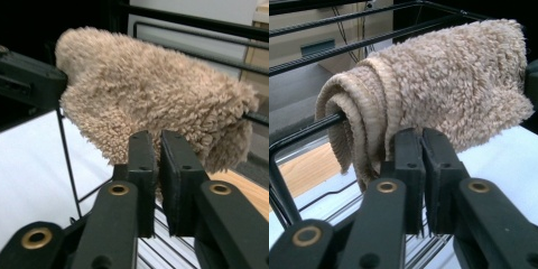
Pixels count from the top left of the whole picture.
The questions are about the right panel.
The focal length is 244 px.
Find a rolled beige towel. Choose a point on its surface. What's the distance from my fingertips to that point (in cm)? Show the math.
Where the fingertips would meet: pixel (414, 150), depth: about 11.4 cm
Rolled beige towel: pixel (436, 84), depth: about 12.2 cm
Ahead = object depth - fingertip depth = 12.2 - 11.4 = 0.8 cm
Right of the fingertips: about 1.2 cm
Down from the fingertips: about -3.3 cm
Distance = sqrt(ahead^2 + right^2 + down^2) = sqrt(0.8^2 + 1.2^2 + (-3.3)^2) = 3.6 cm
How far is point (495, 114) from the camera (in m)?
0.138
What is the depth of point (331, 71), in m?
1.946
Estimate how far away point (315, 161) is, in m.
0.448
